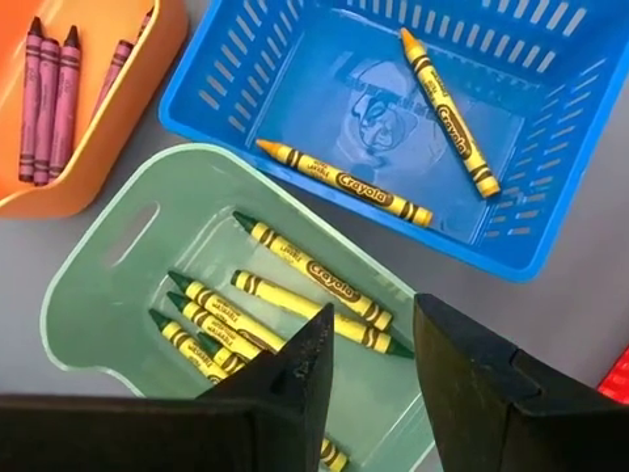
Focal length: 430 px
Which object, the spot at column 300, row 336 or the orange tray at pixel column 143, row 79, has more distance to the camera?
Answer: the orange tray at pixel column 143, row 79
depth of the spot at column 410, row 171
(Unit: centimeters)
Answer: approximately 20.3 cm
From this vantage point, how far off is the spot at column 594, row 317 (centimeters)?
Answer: approximately 18.8 cm
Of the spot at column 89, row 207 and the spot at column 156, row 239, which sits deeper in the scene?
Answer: the spot at column 89, row 207
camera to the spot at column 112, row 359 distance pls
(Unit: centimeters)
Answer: approximately 17.6 cm
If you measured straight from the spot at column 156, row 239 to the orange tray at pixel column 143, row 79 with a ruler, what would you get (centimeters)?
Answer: approximately 7.8 cm
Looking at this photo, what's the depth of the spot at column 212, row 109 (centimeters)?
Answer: approximately 18.6 cm
